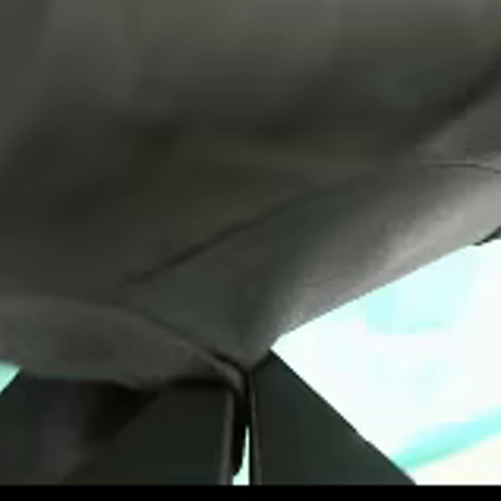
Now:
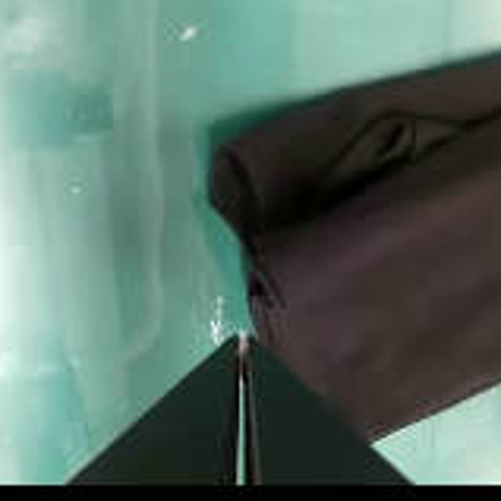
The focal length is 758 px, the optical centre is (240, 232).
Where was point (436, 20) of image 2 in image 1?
out of view
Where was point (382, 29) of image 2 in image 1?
out of view
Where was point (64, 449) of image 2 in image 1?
out of view
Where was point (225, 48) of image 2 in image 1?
out of view
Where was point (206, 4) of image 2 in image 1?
out of view
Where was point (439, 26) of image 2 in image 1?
out of view
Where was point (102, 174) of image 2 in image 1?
out of view
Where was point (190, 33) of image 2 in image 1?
out of view
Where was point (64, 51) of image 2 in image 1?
out of view
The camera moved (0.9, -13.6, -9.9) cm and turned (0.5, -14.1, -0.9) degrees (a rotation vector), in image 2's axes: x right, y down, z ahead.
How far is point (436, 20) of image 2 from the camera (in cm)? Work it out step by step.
Match in image 1: out of view, so can't triangulate
Estimated depth: about 38.5 cm
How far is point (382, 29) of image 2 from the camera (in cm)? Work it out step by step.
Match in image 1: out of view, so can't triangulate
Estimated depth: about 37.9 cm
